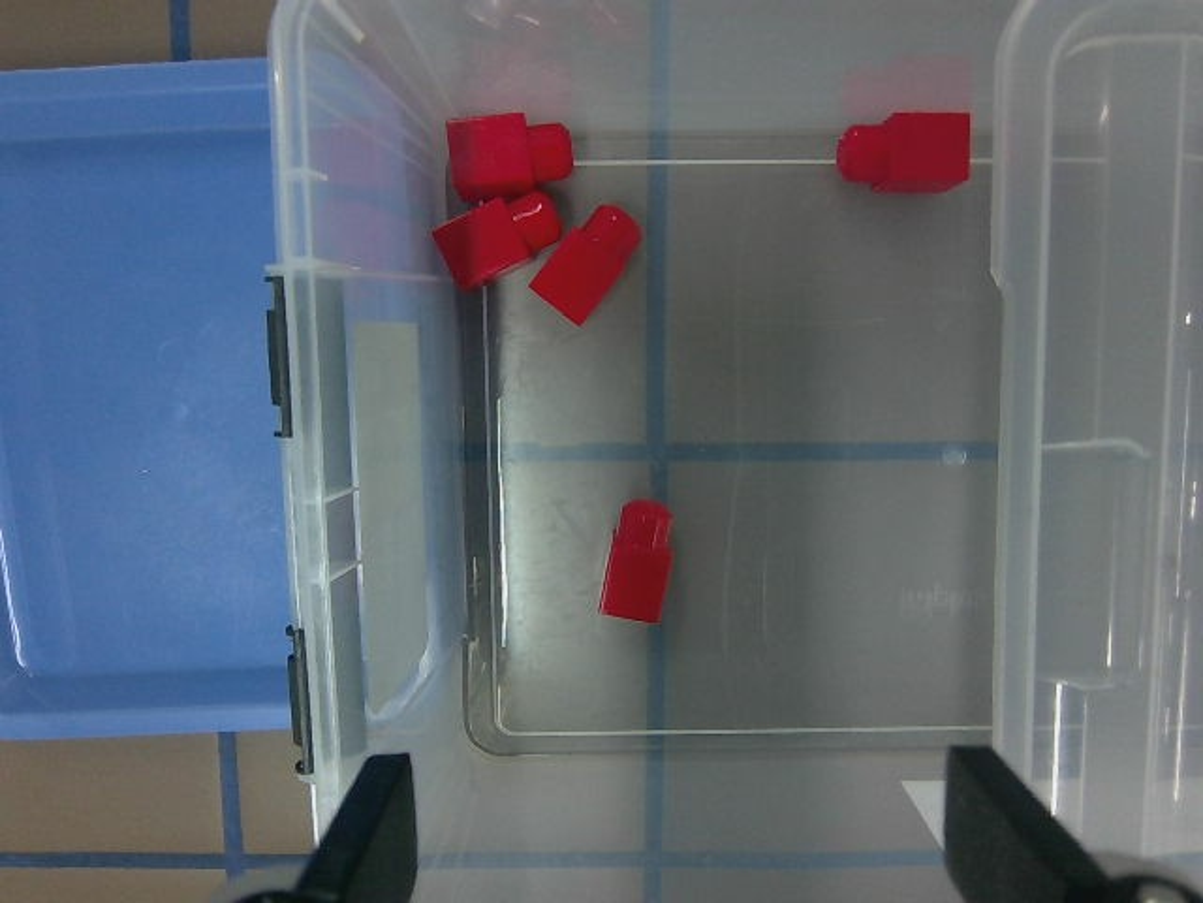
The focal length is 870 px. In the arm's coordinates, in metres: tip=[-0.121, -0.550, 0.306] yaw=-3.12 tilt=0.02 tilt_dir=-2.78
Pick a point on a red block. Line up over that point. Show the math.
Red block: at (916, 151)
Spot straight below the gripper: (624, 502)
Gap right in the picture ≈ 0.140 m
Gap up in the picture ≈ 0.169 m
Picture right, in the arm's axes = (cos(yaw), sin(yaw)) = (cos(-3.12), sin(-3.12)) = (-1.000, -0.022)
Picture up, in the arm's axes = (-sin(yaw), cos(yaw)) = (0.022, -1.000)
Move = gap right × picture right + gap up × picture up = 0.140 × (-1.000, -0.022) + 0.169 × (0.022, -1.000) = (-0.136, -0.172) m
New position = tip + move = (-0.121, -0.550) + (-0.136, -0.172) = (-0.257, -0.722) m
Length of the move = √((-0.136)² + (-0.172)²) = 0.219 m
Lined up before the move (within 0.02 m)? 0.219 ≥ 0.02, so no
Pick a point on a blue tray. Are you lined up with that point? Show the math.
Blue tray: at (143, 587)
Spot straight below the gripper: (624, 502)
Gap right in the picture ≈ -0.260 m
Gap up in the picture ≈ -0.040 m
Picture right, in the arm's axes = (cos(yaw), sin(yaw)) = (cos(-3.12), sin(-3.12)) = (-1.000, -0.022)
Picture up, in the arm's axes = (-sin(yaw), cos(yaw)) = (0.022, -1.000)
Move = gap right × picture right + gap up × picture up = -0.260 × (-1.000, -0.022) + (-0.040) × (0.022, -1.000) = (0.259, 0.046) m
New position = tip + move = (-0.121, -0.550) + (0.259, 0.046) = (0.138, -0.504) m
Length of the move = √(0.259² + 0.046²) = 0.263 m
Lined up (within 0.02 m)? 0.263 ≥ 0.02, so no
